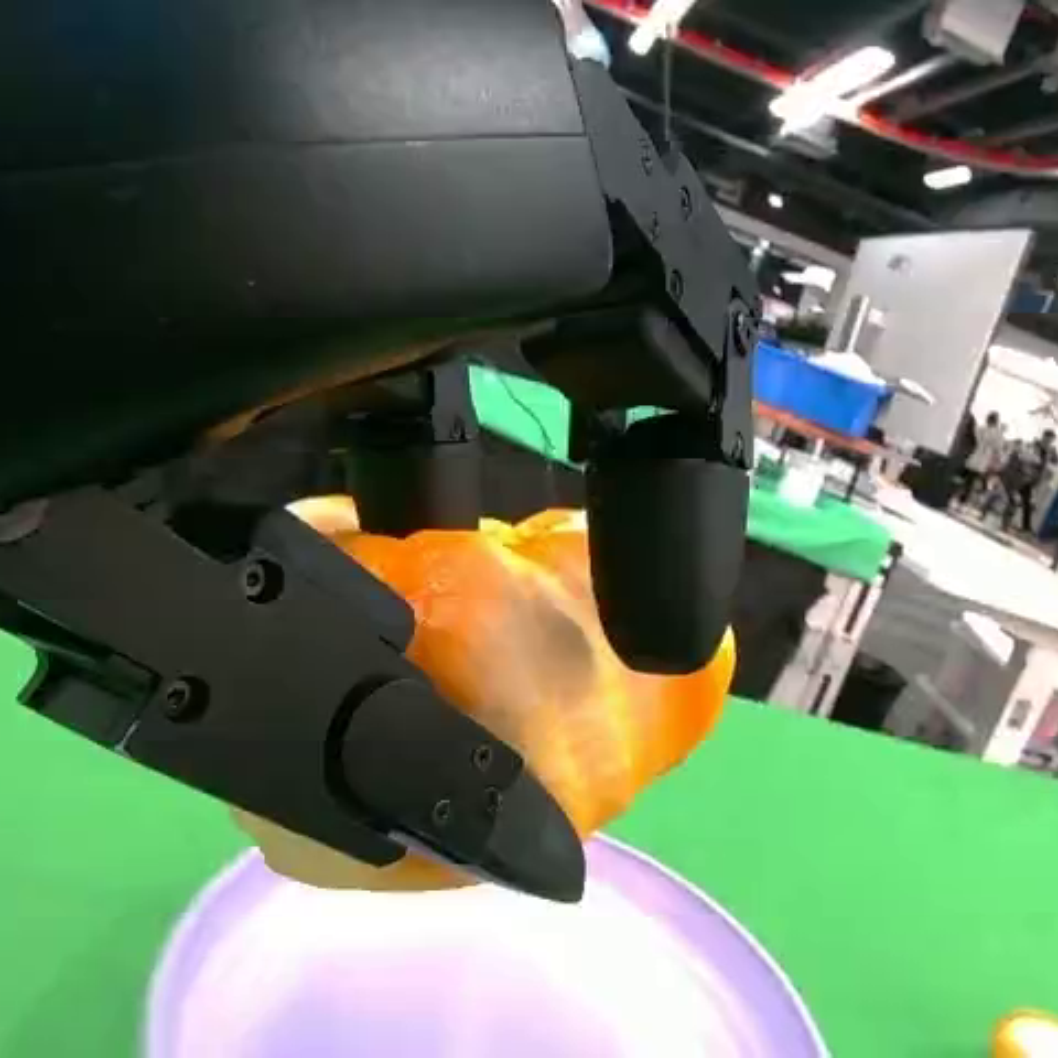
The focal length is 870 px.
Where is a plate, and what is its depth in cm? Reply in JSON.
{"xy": [276, 968], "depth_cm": 25.9}
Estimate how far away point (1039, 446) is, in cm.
537.8
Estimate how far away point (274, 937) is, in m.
0.267
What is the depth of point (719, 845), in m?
0.421
